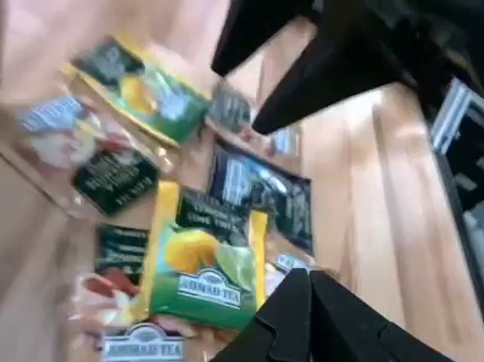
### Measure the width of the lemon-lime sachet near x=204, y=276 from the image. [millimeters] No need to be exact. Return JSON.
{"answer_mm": 61}

